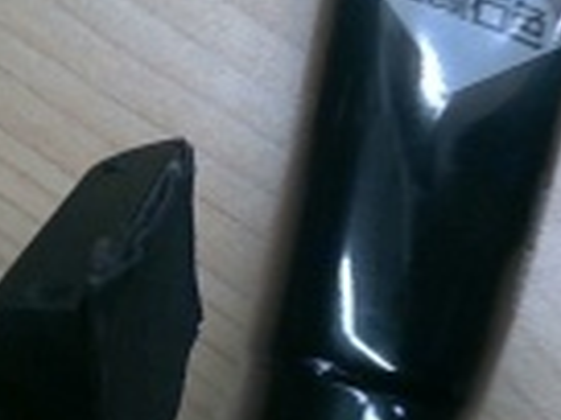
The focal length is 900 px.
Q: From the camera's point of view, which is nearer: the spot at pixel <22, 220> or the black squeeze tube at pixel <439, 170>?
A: the black squeeze tube at pixel <439, 170>
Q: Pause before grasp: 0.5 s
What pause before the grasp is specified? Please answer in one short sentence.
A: The specified pause before the grasp is 0.5 s.
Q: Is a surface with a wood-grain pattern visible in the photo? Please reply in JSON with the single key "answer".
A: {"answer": "yes"}
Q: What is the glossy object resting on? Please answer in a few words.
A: On a light wood-grain surface.
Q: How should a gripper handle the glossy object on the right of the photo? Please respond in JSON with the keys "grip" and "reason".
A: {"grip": "Close gently across its narrower width and avoid squeezing hard.", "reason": "Its smooth, shiny surface may slip, and excessive force could deform it."}
